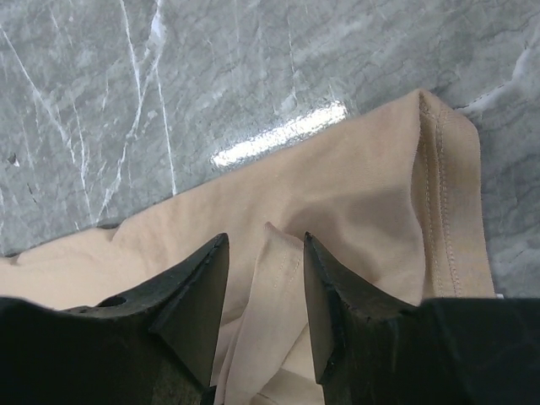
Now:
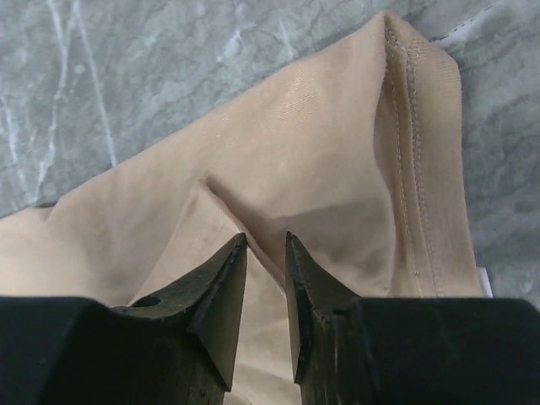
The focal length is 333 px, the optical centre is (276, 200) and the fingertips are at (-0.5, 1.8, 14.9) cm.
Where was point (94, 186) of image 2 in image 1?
[156, 212]
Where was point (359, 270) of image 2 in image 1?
[393, 292]
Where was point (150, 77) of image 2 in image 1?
[214, 123]
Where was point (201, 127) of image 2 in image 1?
[259, 168]
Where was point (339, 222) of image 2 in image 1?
[377, 251]
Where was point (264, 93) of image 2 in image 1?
[317, 144]
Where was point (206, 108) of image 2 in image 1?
[262, 151]
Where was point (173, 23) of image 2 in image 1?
[238, 82]
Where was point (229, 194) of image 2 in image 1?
[283, 224]
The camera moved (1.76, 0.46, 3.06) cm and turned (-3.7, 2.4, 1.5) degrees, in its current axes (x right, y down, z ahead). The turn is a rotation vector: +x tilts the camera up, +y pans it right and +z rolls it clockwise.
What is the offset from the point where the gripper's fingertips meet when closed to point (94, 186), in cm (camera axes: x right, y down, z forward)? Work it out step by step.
In image 1: (156, 212)
Lens distortion: small
With the camera's turn undone = (156, 212) rotated by (3.7, -2.4, -1.5) degrees = (140, 194)
Parallax in x = 140 - 94 = 46 px
Pixels from centre = 140 - 276 = -136 px
Depth = (focal length · move right - pixels from centre · move ahead) / parallax = (333 · 1.76 - (-136) · 3.06) / 46 = (586.08 - (-416.16)) / 46 = 1002.24 / 46 = 21.8 cm
Right of the camera = (x - centre x) · depth / focal length = (94 - 276) · 21.8 / 333 = -11.9 cm
Down from the camera = (y - centre y) · depth / focal length = (186 - 200) · 21.8 / 333 = -0.9 cm
Offset = (right, down, depth) - fingertips = (-11.9, -0.9, 21.8) - (-0.5, 1.8, 14.9) = (-11.4, -2.7, 6.9) cm
Between the fingers? no
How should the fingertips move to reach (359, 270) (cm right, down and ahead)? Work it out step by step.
In image 1: (393, 292)
Lens distortion: small
With the camera's turn undone = (393, 292) rotated by (3.7, -2.4, -1.5) degrees = (378, 265)
Parallax in x = 378 - 359 = 19 px
Pixels from centre = 378 - 276 = 102 px
Depth = (focal length · move right - pixels from centre · move ahead) / parallax = (333 · 1.76 - 102 · 3.06) / 19 = (586.08 - 312.12) / 19 = 273.96 / 19 = 14.4 cm
Right of the camera = (x - centre x) · depth / focal length = (359 - 276) · 14.4 / 333 = 3.6 cm
Down from the camera = (y - centre y) · depth / focal length = (270 - 200) · 14.4 / 333 = 3.0 cm
Offset = (right, down, depth) - fingertips = (3.6, 3.0, 14.4) - (-0.5, 1.8, 14.9) = (4.1, 1.2, -0.5) cm
Between the fingers? maybe
